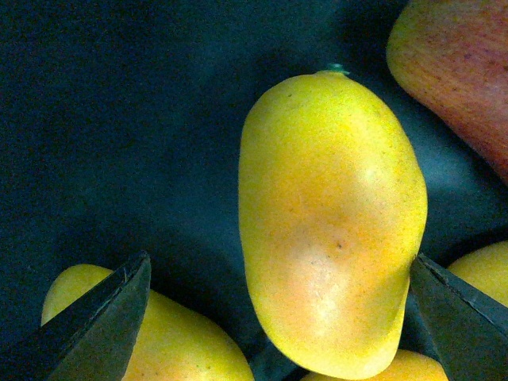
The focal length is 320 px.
pointing line of jaws within 50mm of the mango at pixel 332,190
A) No B) Yes
Answer: B)
From the camera, how far is the mango at pixel 332,190?
A) 88mm B) 47mm
Answer: A)
